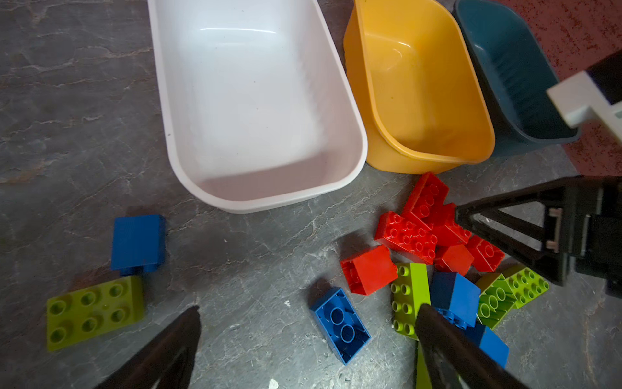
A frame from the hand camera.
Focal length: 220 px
The estimated depth of the surface at [122, 98] from the camera is 22.1 centimetres.
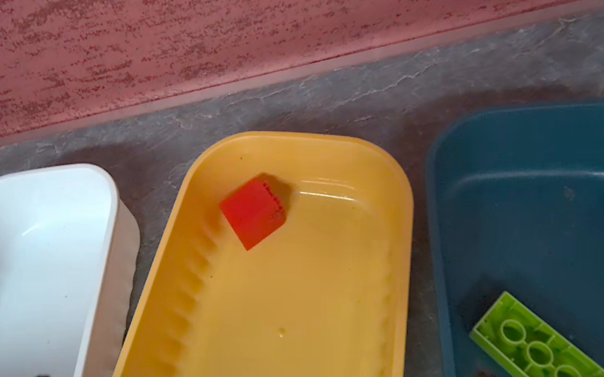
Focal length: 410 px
The estimated depth of the surface at [37, 142] from the camera is 44.8 centimetres.
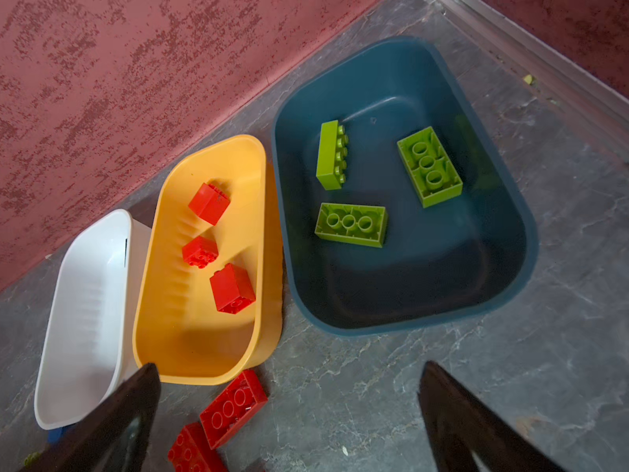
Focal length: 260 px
The estimated depth of the surface at [414, 190] from the camera is 26.8 centimetres.
